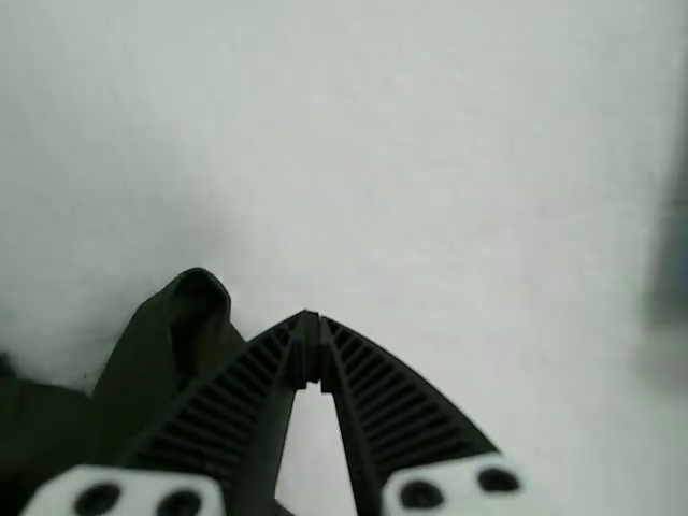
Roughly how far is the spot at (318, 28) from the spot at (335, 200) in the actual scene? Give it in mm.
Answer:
52 millimeters
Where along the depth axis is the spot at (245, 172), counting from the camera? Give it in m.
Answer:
0.159 meters
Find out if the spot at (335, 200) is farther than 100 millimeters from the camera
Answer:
Yes
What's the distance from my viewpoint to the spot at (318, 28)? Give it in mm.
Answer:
145 millimeters
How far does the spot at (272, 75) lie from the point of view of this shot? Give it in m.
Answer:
0.150 meters
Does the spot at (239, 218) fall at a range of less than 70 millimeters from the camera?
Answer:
No
